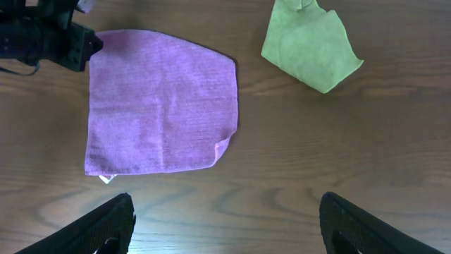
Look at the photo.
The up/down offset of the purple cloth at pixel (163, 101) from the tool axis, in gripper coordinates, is 7.3 centimeters down.
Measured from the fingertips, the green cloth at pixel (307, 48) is 43.1 centimeters away.
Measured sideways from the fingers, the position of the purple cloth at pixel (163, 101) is 12.0 centimeters to the left.
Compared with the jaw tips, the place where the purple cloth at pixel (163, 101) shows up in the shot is higher.
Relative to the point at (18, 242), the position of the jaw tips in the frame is higher.
